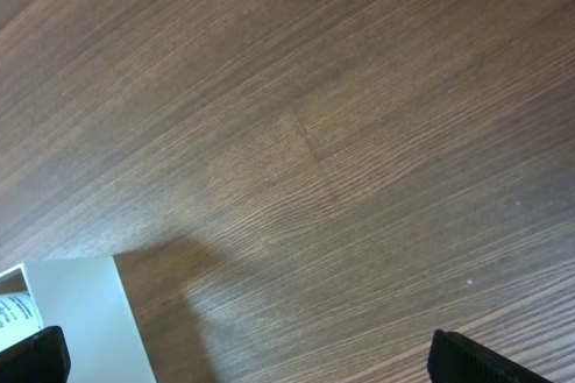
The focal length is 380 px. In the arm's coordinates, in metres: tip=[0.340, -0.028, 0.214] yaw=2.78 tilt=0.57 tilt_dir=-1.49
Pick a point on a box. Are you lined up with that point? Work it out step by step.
Box: pixel (73, 286)
Spot straight below the gripper: (333, 273)
Gap right in the image ≈ -0.208 m
Gap up in the image ≈ -0.012 m
Image right, in the arm's axes = (cos(yaw), sin(yaw)) = (cos(2.78), sin(2.78)) = (-0.935, 0.354)
Image up, in the arm's axes = (-sin(yaw), cos(yaw)) = (-0.354, -0.935)
Move = gap right · image right + gap up · image up = -0.208 · (-0.935, 0.354) + (-0.012) · (-0.354, -0.935) = (0.199, -0.062) m
Goal = tip + move = (0.340, -0.028) + (0.199, -0.062) = (0.539, -0.090) m
Distance to move = √(0.199² + (-0.062)²) = 0.208 m
Lined up (within 0.02 m)? 0.208 ≥ 0.02, so no
